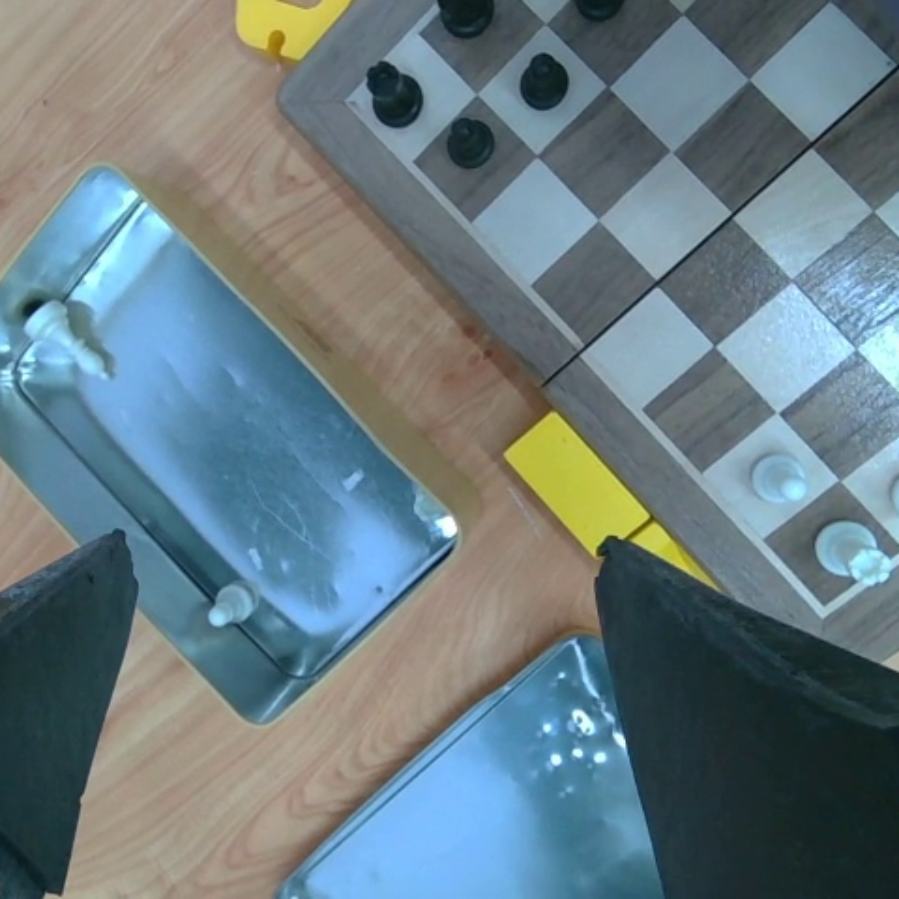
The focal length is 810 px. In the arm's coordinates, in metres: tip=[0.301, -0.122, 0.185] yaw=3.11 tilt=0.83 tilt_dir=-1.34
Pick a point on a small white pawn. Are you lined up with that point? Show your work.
Small white pawn: pixel (851, 557)
Where the gripper would land if it went straight down: (486, 461)
Error right in the picture ≈ 0.117 m
Error up in the picture ≈ -0.019 m
Picture right, in the arm's axes = (cos(yaw), sin(yaw)) = (cos(3.11), sin(3.11)) = (-1.000, 0.032)
Picture up, in the arm's axes = (-sin(yaw), cos(yaw)) = (-0.032, -1.000)
Move = error right × picture right + error up × picture up = 0.117 × (-1.000, 0.032) + (-0.019) × (-0.032, -1.000) = (-0.116, 0.023) m
Target = tip + move = (0.301, -0.122) + (-0.116, 0.023) = (0.185, -0.099) m
Distance to move = √((-0.116)² + 0.023²) = 0.118 m
Lined up (within 0.02 m)? 0.118 ≥ 0.02, so no
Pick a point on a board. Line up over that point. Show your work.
Board: pixel (712, 238)
Where the gripper would land if it went straight down: (486, 461)
Error right in the picture ≈ 0.076 m
Error up in the picture ≈ 0.079 m
Picture right, in the arm's axes = (cos(yaw), sin(yaw)) = (cos(3.11), sin(3.11)) = (-1.000, 0.032)
Picture up, in the arm's axes = (-sin(yaw), cos(yaw)) = (-0.032, -1.000)
Move = error right × picture right + error up × picture up = 0.076 × (-1.000, 0.032) + 0.079 × (-0.032, -1.000) = (-0.079, -0.077) m
Target = tip + move = (0.301, -0.122) + (-0.079, -0.077) = (0.222, -0.199) m
Distance to move = √((-0.079)² + (-0.077)²) = 0.110 m
Lined up before moving (within 0.02 m)? 0.110 ≥ 0.02, so no
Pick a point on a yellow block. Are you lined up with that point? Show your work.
Yellow block: pixel (553, 459)
Where the gripper would land if it went straight down: (486, 461)
Error right in the picture ≈ 0.027 m
Error up in the picture ≈ 0.005 m
Picture right, in the arm's axes = (cos(yaw), sin(yaw)) = (cos(3.11), sin(3.11)) = (-1.000, 0.032)
Picture up, in the arm's axes = (-sin(yaw), cos(yaw)) = (-0.032, -1.000)
Move = error right × picture right + error up × picture up = 0.027 × (-1.000, 0.032) + 0.005 × (-0.032, -1.000) = (-0.027, -0.004) m
Target = tip + move = (0.301, -0.122) + (-0.027, -0.004) = (0.274, -0.126) m
Distance to move = √((-0.027)² + (-0.004)²) = 0.027 m
Lined up (within 0.02 m)? 0.027 ≥ 0.02, so no
